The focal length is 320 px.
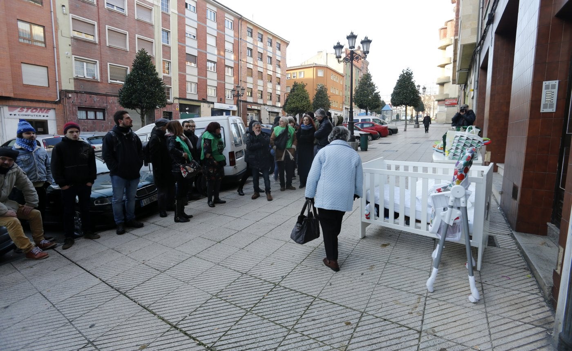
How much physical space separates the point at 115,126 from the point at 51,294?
2.76m

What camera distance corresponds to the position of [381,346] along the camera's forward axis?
7.79ft

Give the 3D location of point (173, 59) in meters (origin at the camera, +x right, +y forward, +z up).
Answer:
(-11.37, 32.50, 11.79)

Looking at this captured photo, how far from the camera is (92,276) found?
3.72 meters

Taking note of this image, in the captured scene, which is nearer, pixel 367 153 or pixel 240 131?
pixel 240 131

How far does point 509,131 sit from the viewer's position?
5.12m

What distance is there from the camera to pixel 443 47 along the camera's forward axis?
50.1m

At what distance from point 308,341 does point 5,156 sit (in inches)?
175

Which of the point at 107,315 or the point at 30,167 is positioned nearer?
the point at 107,315

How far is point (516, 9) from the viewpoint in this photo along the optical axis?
6.48 m

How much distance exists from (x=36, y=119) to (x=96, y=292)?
26073 millimetres

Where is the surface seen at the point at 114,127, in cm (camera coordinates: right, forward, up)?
(-285, 532, 80)

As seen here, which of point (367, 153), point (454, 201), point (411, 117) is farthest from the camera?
point (411, 117)

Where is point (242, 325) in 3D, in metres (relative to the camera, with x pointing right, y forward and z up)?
(-0.37, 2.71, -1.27)

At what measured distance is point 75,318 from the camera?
2.91 metres

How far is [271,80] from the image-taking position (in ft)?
159

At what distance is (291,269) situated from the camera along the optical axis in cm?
369

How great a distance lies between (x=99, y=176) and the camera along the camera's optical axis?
20.7 feet

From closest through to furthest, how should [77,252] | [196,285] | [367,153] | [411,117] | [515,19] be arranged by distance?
1. [196,285]
2. [77,252]
3. [515,19]
4. [367,153]
5. [411,117]

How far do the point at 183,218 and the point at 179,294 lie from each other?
2.68 metres

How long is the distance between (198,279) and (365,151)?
13.9m

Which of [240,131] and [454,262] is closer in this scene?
[454,262]

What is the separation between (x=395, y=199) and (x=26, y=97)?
27.3 metres
